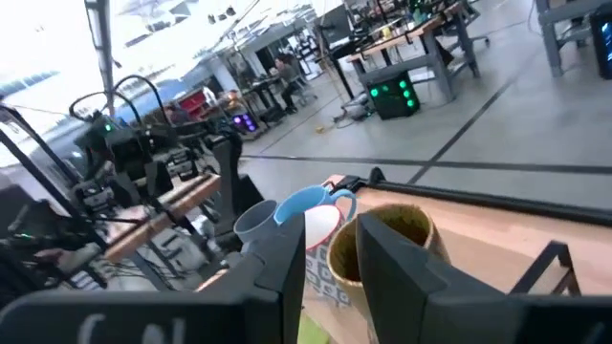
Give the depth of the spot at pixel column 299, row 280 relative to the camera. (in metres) 0.082 m
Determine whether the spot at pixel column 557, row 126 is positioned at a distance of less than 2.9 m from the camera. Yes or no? Yes
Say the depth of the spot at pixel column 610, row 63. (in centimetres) 217.6 cm
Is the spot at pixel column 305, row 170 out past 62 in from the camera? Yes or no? Yes
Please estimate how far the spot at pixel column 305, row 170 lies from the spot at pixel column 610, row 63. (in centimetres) 268.5 cm
